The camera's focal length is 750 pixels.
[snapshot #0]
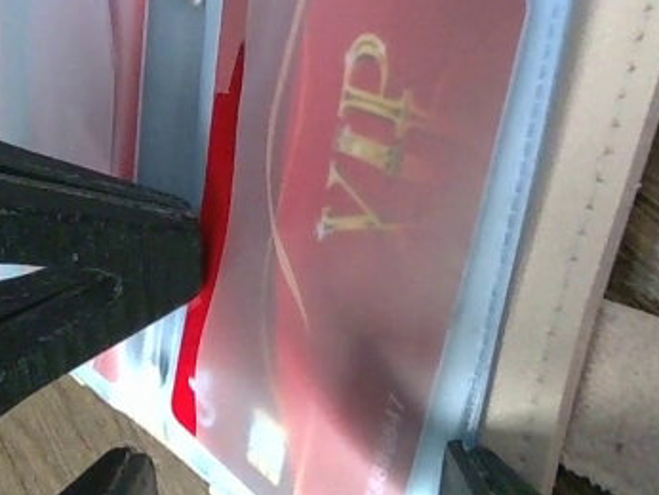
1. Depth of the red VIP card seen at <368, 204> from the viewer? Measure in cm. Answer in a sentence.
That's 9.9cm.
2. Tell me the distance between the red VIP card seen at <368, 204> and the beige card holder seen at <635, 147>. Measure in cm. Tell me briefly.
~3.5cm
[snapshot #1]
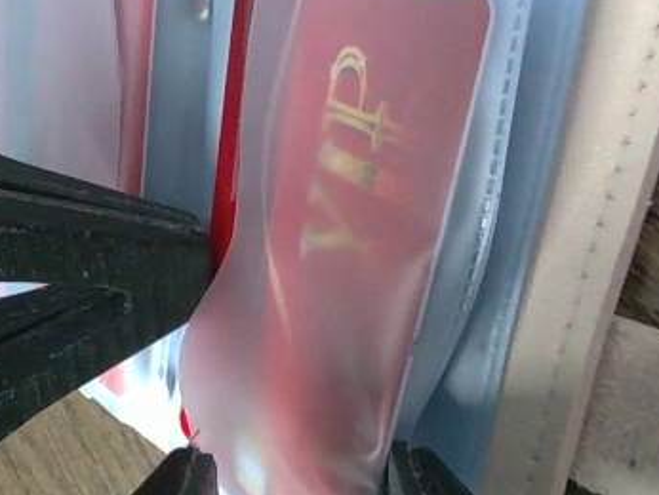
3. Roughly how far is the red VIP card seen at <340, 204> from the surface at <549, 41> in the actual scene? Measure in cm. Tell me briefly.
About 3.3cm.
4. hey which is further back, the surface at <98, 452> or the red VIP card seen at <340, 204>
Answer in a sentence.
That would be the surface at <98, 452>.
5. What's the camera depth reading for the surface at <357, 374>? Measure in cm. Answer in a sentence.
The camera is 9.8cm from the surface at <357, 374>.
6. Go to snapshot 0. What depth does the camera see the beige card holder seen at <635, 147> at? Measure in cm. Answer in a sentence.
The depth is 7.7cm.
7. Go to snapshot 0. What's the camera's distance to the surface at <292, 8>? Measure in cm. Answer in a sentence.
The camera is 10.4cm from the surface at <292, 8>.
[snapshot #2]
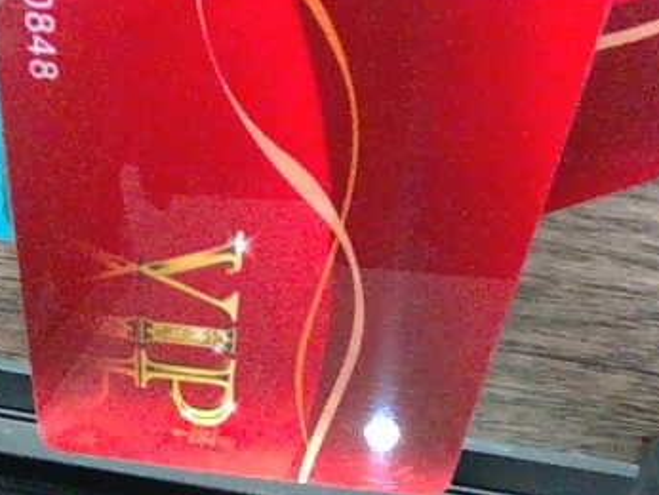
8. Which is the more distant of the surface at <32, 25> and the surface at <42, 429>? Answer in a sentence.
I think the surface at <42, 429>.
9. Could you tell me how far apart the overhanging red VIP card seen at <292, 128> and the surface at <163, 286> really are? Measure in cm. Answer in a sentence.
The distance is about 2.4cm.
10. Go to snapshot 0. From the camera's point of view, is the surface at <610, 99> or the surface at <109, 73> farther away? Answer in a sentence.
The surface at <109, 73> is further.
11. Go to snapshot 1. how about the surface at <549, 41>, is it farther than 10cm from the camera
no
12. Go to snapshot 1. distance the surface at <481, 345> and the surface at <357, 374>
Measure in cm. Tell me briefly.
Around 1.7cm, point to point.
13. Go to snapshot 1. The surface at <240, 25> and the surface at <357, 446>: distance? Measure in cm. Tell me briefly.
~6.4cm
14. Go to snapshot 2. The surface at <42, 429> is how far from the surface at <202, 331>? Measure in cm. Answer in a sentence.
It's about 2.8cm.
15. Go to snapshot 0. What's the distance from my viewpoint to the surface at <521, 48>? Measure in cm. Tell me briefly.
Somewhere near 8.2cm.
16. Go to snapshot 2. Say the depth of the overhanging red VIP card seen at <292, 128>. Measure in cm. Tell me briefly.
7.0cm, roughly.
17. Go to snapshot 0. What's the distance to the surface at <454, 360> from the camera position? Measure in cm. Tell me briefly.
Close to 9.4cm.
